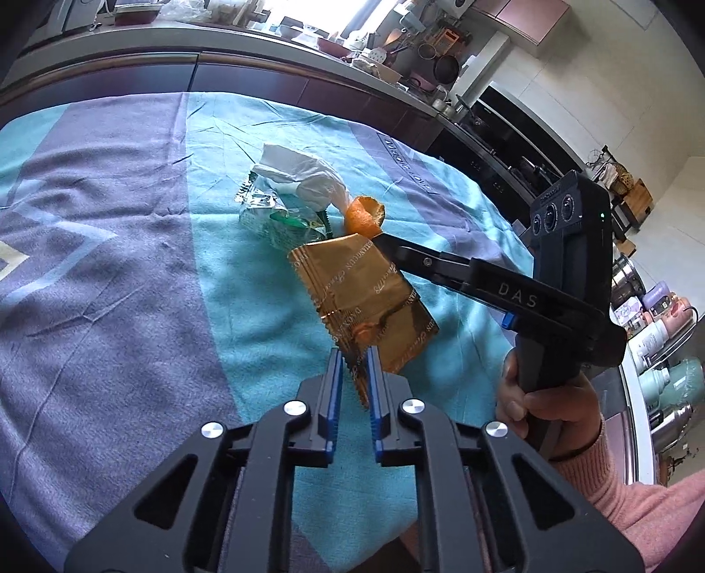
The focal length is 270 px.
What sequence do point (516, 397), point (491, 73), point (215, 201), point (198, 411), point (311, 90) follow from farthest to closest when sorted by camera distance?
1. point (491, 73)
2. point (311, 90)
3. point (215, 201)
4. point (516, 397)
5. point (198, 411)

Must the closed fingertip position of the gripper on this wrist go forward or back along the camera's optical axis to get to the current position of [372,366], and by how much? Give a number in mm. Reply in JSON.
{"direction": "back", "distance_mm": 29}

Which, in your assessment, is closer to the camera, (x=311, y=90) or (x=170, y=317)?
(x=170, y=317)

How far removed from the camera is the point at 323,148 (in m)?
0.300

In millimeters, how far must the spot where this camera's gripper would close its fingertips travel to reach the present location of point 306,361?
24

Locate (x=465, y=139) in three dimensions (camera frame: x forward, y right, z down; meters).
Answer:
(1.282, 0.625, -0.821)

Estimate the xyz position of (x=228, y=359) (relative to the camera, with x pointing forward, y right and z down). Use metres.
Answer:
(0.110, -0.057, 0.033)

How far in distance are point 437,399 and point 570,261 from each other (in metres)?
0.119

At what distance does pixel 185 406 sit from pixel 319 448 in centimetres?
6.4

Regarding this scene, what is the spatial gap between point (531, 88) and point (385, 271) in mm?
2142

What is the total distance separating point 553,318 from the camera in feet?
0.341

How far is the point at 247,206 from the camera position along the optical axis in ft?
0.476

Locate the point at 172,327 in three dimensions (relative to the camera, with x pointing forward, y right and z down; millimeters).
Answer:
(103, -84, 19)

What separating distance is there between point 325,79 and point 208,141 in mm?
630

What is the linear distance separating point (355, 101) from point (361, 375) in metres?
0.961

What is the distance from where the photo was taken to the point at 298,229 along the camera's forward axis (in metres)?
0.158

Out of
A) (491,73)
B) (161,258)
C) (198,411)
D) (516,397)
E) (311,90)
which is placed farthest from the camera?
(491,73)

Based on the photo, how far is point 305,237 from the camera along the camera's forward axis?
163mm

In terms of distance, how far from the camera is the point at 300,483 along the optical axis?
9.1cm

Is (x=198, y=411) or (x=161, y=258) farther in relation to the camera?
(x=161, y=258)

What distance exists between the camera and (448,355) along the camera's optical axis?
18.7 centimetres

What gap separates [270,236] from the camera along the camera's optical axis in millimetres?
159

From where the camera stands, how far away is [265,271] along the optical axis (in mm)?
151

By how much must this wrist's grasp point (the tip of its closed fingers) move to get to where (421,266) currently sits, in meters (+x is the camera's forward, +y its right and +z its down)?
(0.025, 0.039, -0.046)

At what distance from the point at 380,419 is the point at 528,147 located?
78.19 inches

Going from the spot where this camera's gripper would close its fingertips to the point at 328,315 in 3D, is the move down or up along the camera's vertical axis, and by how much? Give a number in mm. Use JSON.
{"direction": "up", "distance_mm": 20}
